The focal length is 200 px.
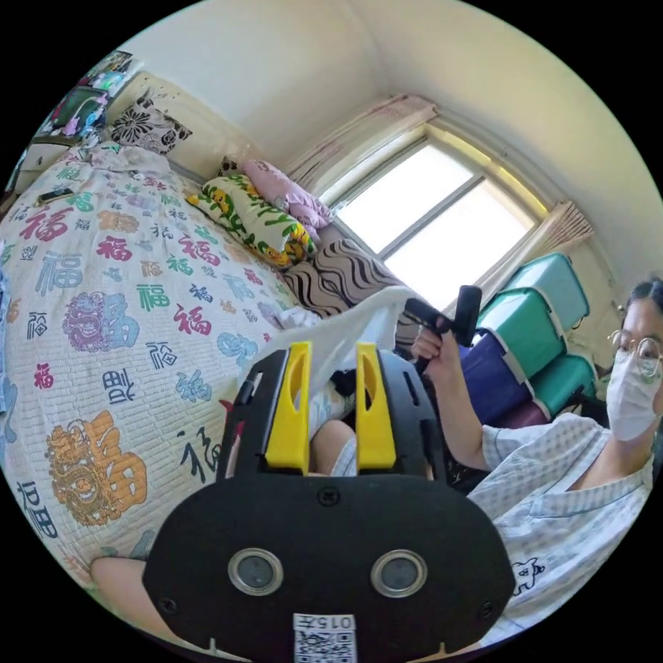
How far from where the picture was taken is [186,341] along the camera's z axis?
1.974 feet

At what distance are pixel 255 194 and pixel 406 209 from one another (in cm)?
172.8

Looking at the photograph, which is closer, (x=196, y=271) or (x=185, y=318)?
(x=185, y=318)

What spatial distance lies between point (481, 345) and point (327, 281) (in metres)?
1.346

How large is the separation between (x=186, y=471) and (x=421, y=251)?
2.591 metres

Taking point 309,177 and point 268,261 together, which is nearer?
point 268,261

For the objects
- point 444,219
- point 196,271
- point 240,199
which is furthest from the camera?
point 444,219

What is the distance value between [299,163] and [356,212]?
105.4cm

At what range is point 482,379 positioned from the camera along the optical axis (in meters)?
1.073

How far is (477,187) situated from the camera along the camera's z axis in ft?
5.664

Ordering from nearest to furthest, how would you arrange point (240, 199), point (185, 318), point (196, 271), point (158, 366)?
point (158, 366) < point (185, 318) < point (196, 271) < point (240, 199)

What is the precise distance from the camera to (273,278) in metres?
1.686

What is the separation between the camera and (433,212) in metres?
1.979

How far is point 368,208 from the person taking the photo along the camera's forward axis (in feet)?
7.582

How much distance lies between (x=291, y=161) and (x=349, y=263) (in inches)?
75.42

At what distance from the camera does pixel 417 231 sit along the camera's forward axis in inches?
82.45

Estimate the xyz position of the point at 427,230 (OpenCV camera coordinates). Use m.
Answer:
(1.119, -1.193, 2.066)

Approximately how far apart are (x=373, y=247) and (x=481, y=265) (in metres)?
1.302

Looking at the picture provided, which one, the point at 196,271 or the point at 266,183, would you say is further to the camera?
the point at 266,183

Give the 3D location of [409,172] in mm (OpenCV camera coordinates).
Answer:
(1002, -2089, 2061)

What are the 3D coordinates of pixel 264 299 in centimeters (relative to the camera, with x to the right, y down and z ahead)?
(-44.3, -21.6, 129.4)

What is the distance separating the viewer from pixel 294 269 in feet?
6.111

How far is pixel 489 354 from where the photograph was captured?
1.061 metres
